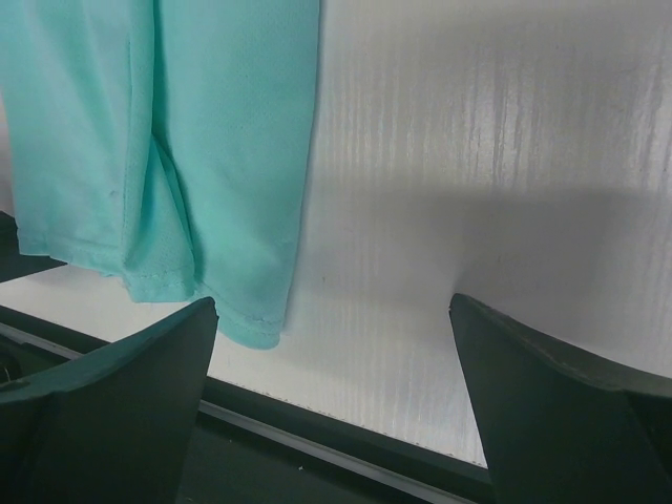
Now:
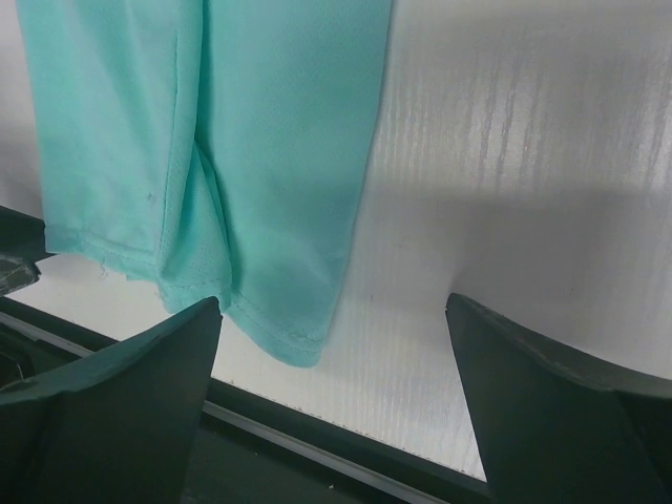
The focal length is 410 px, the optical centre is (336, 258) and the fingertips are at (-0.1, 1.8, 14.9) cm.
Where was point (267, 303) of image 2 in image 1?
[226, 289]
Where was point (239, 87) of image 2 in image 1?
[190, 86]
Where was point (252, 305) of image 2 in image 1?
[214, 292]
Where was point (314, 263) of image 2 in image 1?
[266, 248]
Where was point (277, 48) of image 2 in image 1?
[219, 47]
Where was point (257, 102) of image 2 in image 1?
[206, 99]
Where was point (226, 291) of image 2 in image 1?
[188, 280]
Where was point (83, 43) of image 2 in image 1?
[47, 50]
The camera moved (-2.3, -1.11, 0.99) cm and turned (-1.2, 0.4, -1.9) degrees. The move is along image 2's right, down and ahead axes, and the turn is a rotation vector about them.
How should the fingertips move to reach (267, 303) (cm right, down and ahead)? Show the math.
Same point in image 1: (226, 289)
Lens distortion: small
Without the rotation = (226, 289) rotated by (1.2, -0.4, 1.9) degrees = (222, 277)
Parallax in x = 222 − 267 = -45 px
Pixels from centre = 222 − 336 = -114 px
Depth = (focal length × move right − pixels from centre × move ahead) ÷ parallax = (410 × (-2.3) − (-114) × 0.99) ÷ (-45) = (-943 − (-112.86)) ÷ (-45) = -830.14 ÷ (-45) = 18.4 cm
Right of the camera = (x − centre x) × depth ÷ focal length = (267 − 336) × 18.4 ÷ 410 = -3.1 cm
Down from the camera = (y − centre y) × depth ÷ focal length = (303 − 258) × 18.4 ÷ 410 = 2.0 cm
Offset = (right, down, depth) − fingertips = (-3.1, 2.0, 18.4) − (-0.1, 1.8, 14.9) = (-3.0, 0.2, 3.5) cm
Between the fingers? no
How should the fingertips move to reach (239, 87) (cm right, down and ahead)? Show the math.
Same point in image 1: (190, 86)
Lens distortion: small
Without the rotation = (190, 86) rotated by (1.2, -0.4, 1.9) degrees = (191, 70)
Parallax in x = 191 − 239 = -48 px
Pixels from centre = 191 − 336 = -145 px
Depth = (focal length × move right − pixels from centre × move ahead) ÷ parallax = (410 × (-2.3) − (-145) × 0.99) ÷ (-48) = (-943 − (-143.55)) ÷ (-48) = -799.45 ÷ (-48) = 16.7 cm
Right of the camera = (x − centre x) × depth ÷ focal length = (239 − 336) × 16.7 ÷ 410 = -4.0 cm
Down from the camera = (y − centre y) × depth ÷ focal length = (87 − 258) × 16.7 ÷ 410 = -7.0 cm
Offset = (right, down, depth) − fingertips = (-4.0, -7.0, 16.7) − (-0.1, 1.8, 14.9) = (-3.9, -8.8, 1.8) cm
Between the fingers? no
